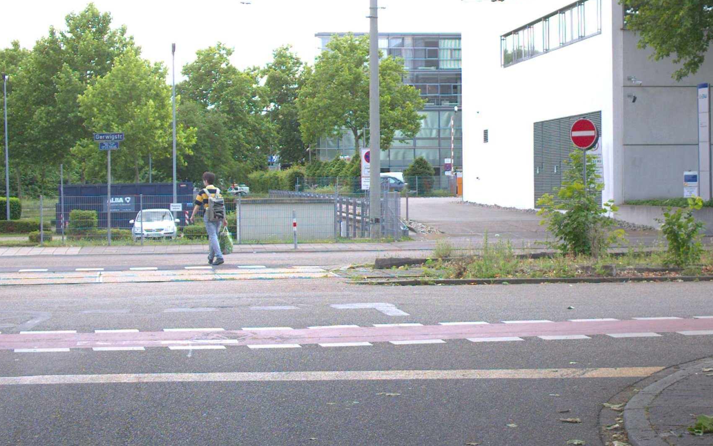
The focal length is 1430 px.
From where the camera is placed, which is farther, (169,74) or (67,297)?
(169,74)

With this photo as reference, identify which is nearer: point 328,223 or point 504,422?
point 504,422

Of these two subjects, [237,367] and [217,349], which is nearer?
[237,367]

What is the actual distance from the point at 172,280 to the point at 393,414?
14.4m

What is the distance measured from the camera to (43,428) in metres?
8.91

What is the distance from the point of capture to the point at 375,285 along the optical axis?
21.6 m

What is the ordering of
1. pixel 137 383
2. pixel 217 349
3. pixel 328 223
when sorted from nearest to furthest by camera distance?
pixel 137 383, pixel 217 349, pixel 328 223

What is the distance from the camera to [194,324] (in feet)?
50.6

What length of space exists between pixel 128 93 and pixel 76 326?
61.5 metres

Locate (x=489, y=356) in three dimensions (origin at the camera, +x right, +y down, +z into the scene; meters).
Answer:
(1.18, 1.18, 12.74)

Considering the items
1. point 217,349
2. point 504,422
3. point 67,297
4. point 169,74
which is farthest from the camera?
point 169,74

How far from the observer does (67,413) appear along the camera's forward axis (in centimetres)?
943

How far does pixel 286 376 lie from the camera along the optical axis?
11.4m

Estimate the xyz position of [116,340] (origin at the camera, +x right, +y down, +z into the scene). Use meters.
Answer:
(-2.35, 1.14, 14.03)

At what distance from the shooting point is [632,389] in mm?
10923

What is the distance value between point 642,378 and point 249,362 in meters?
3.28

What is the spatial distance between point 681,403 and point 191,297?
403 inches

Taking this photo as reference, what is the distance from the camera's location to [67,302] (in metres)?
18.4

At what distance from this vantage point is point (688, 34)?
3807 centimetres

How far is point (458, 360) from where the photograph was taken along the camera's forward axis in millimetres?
12400

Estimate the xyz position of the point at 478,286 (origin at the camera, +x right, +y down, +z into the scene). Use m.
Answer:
(1.80, 0.94, 21.22)

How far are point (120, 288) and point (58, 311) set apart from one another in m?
4.44

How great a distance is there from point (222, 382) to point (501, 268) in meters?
12.2
